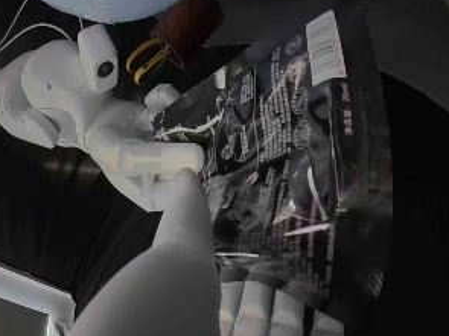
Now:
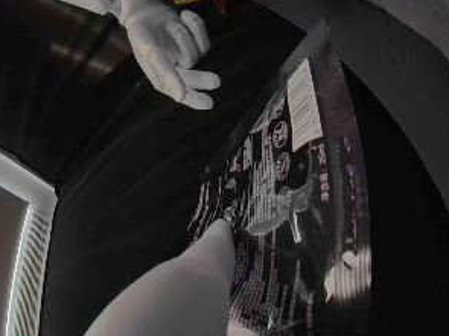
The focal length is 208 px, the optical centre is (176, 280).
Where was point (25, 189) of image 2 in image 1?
[42, 302]
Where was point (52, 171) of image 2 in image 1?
[66, 278]
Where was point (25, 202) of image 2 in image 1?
[44, 315]
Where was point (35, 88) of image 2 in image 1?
[35, 204]
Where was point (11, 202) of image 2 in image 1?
[31, 317]
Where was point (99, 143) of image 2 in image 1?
[106, 241]
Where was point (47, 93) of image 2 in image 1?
[48, 206]
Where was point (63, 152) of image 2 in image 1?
[73, 259]
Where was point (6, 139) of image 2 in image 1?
[17, 257]
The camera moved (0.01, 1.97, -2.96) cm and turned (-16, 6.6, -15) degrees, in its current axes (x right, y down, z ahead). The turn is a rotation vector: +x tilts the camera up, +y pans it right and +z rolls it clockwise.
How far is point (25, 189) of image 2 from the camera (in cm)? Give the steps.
Same point in image 1: (42, 302)
Lens distortion: too large to triangulate
Estimated depth: about 117.3 cm
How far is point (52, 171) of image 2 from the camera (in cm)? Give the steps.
Same point in image 1: (66, 278)
Lens distortion: too large to triangulate
Estimated depth: about 132.0 cm
